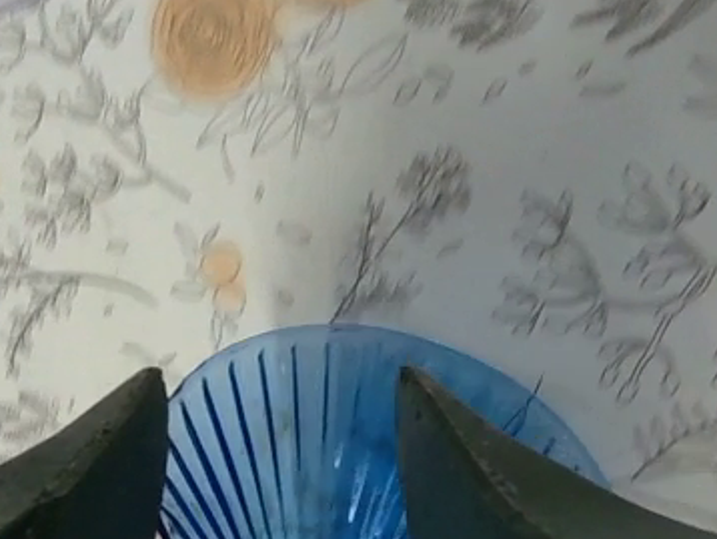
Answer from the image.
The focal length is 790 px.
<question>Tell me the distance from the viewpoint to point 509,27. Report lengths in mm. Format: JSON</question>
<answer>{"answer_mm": 190}</answer>
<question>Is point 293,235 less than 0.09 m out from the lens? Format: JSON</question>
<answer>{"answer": false}</answer>
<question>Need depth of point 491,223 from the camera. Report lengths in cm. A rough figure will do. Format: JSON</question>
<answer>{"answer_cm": 19}</answer>
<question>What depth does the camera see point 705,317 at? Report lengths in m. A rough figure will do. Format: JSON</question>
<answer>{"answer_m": 0.18}</answer>
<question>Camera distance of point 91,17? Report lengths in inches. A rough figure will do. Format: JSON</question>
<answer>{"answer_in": 9}</answer>
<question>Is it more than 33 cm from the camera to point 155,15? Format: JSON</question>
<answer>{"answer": false}</answer>
